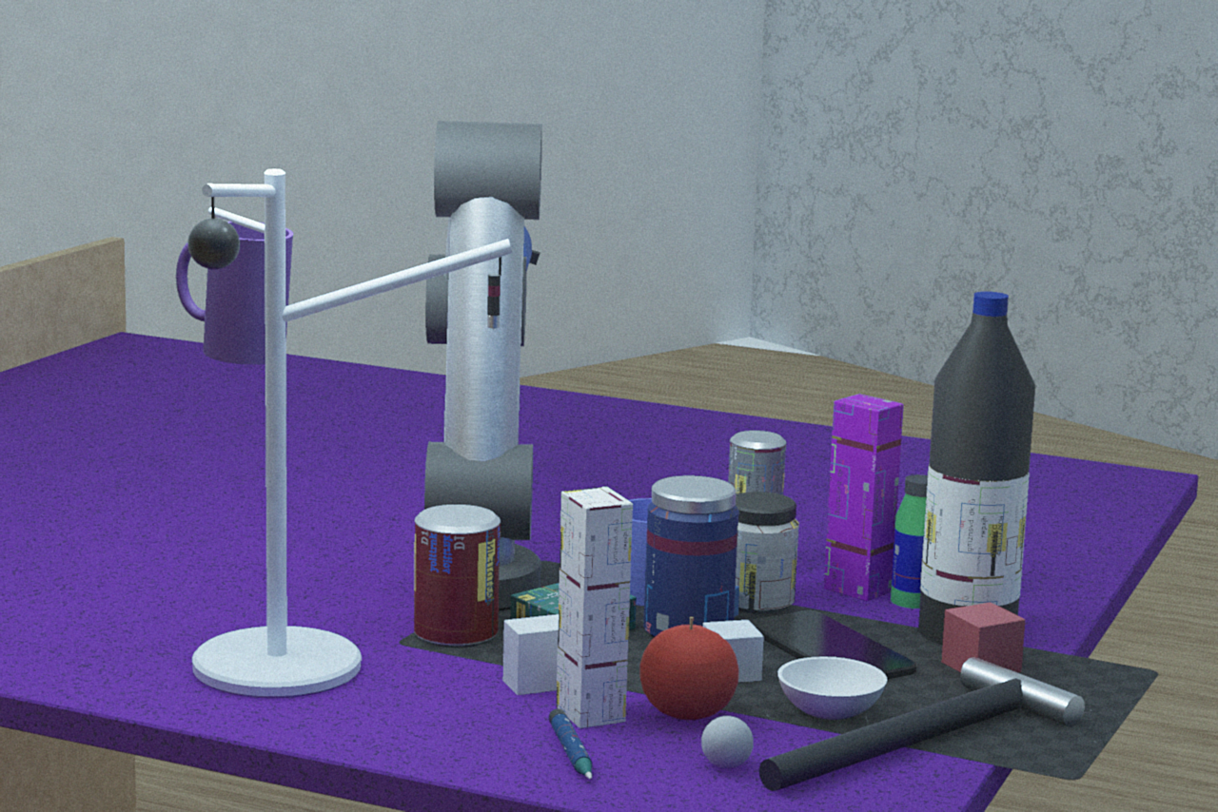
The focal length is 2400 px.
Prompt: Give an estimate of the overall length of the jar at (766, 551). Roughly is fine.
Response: I'd guess 0.1 m.

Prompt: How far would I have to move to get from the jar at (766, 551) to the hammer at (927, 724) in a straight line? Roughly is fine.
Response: Estimated: 0.3 m.

